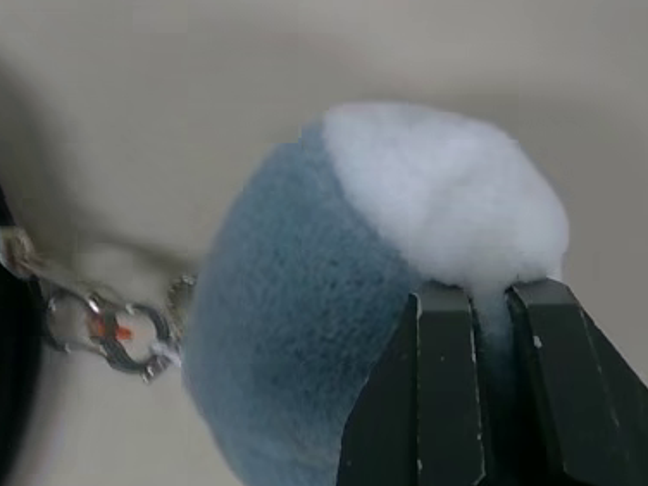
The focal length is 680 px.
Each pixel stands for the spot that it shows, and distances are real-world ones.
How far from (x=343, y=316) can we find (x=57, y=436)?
102 mm

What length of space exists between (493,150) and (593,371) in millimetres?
42

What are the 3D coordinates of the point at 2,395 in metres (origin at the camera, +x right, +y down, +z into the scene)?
(-0.072, 0.034, 0.162)

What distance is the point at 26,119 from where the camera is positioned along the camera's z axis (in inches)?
7.16

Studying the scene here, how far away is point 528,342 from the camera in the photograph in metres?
0.076

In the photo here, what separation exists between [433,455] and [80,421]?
0.128 meters

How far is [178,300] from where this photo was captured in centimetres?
16.5

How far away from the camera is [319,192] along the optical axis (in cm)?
10.5

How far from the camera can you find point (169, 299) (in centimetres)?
16.6

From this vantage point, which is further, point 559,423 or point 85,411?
point 85,411

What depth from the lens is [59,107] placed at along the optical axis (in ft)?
0.597

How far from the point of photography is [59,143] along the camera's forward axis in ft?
0.591

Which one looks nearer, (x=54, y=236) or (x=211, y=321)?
(x=211, y=321)

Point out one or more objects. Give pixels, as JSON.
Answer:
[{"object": "small metal chain", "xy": [90, 312]}]

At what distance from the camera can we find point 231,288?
0.362 feet

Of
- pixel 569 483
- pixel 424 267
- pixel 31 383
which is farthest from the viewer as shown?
pixel 31 383

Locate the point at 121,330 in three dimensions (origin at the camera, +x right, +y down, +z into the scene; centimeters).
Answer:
(-4.6, 2.0, 16.5)

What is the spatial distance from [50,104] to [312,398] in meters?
0.122
